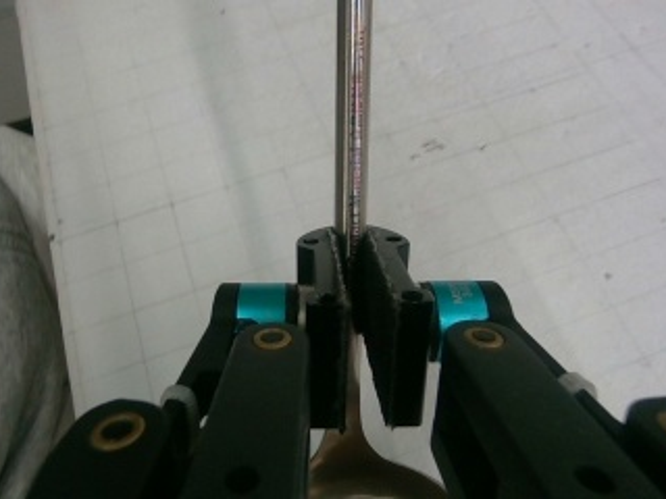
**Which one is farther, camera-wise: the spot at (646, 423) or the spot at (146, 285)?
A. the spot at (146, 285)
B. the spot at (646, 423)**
A. the spot at (146, 285)

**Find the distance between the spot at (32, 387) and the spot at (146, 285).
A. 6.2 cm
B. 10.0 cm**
B. 10.0 cm

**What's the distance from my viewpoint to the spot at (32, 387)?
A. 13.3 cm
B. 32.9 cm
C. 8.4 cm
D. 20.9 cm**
D. 20.9 cm

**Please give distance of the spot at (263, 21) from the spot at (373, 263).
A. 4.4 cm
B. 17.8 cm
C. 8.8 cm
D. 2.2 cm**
B. 17.8 cm

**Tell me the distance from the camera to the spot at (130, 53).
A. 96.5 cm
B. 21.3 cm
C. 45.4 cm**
B. 21.3 cm

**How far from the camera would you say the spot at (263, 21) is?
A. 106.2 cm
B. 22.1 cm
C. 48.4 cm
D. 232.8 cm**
B. 22.1 cm

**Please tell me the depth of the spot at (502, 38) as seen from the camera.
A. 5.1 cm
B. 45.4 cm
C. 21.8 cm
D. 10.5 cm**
C. 21.8 cm

